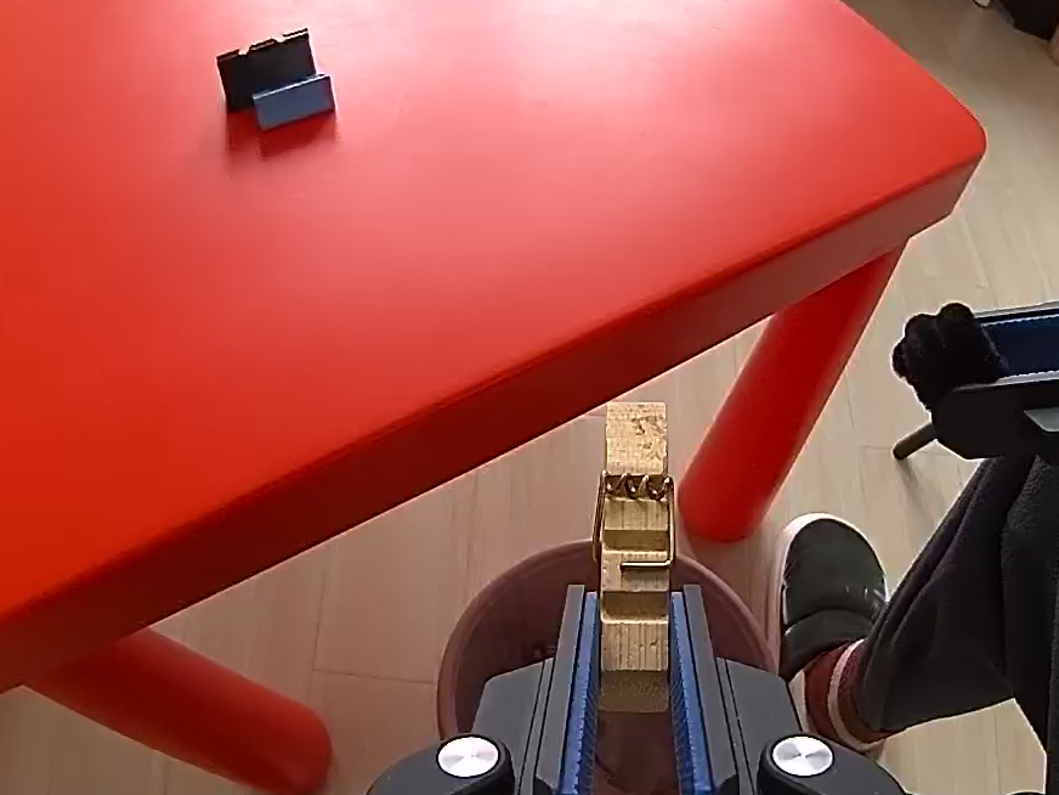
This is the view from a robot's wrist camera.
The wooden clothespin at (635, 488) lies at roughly thirteen centimetres from the camera.
